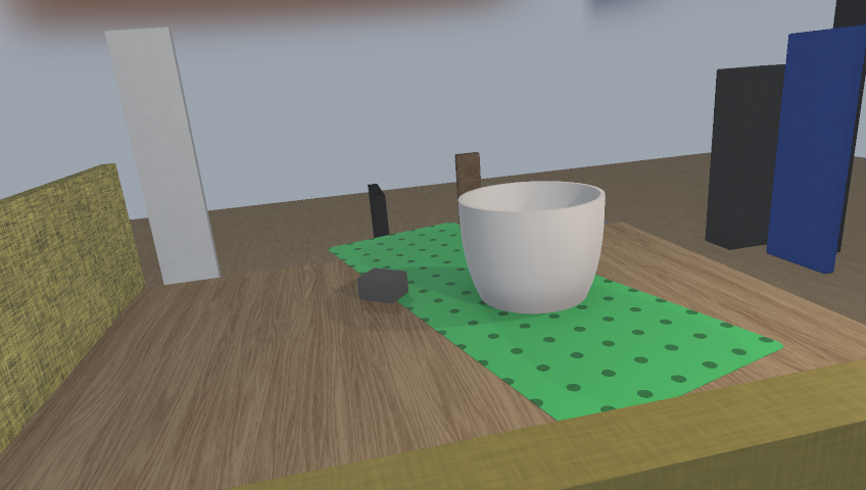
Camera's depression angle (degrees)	17
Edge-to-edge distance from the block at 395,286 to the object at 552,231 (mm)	86
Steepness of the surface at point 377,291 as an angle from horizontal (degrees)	90
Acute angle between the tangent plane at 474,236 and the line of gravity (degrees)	2
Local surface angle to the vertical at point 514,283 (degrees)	12
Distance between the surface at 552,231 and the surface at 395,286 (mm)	228
